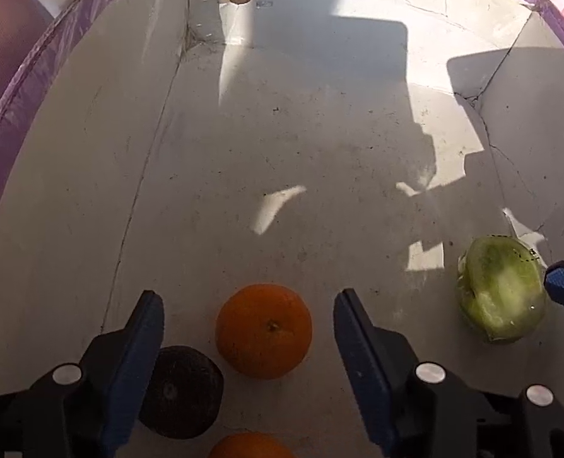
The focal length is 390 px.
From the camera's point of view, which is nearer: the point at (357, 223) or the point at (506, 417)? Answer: point at (506, 417)
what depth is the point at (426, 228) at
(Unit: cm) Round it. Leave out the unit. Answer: 22
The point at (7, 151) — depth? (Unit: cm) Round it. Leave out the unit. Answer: 8
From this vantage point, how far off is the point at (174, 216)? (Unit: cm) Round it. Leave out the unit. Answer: 20
